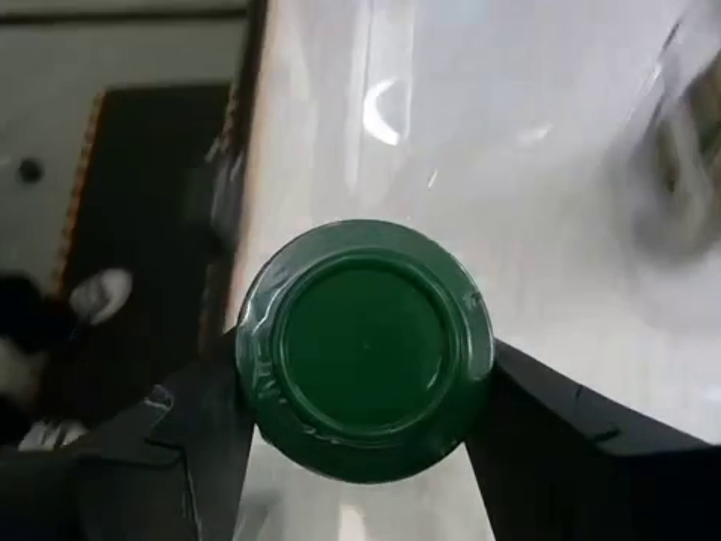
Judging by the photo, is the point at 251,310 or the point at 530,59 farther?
the point at 530,59

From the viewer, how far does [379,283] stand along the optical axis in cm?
8.7

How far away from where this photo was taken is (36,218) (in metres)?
1.339

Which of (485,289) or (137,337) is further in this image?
(137,337)

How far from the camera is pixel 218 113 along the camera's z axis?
4.618ft

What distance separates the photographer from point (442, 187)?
1.266 ft

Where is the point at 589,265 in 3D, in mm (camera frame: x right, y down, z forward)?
(160, -4, 361)

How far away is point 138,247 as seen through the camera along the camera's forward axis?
4.197 feet

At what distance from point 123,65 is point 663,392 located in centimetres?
168.6

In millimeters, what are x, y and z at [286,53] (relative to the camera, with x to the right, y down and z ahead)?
(-67, -194, 436)

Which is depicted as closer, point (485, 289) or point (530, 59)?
point (485, 289)

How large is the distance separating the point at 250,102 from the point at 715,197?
336mm

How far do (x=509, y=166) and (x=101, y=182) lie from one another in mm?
1311

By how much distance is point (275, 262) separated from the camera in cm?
9.0

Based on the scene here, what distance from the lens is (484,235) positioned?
14.65 inches

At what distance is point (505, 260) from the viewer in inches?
14.36

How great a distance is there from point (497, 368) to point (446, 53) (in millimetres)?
398

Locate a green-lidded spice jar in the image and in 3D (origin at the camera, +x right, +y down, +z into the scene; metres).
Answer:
[362, 349], at (0.000, 0.013, 0.085)
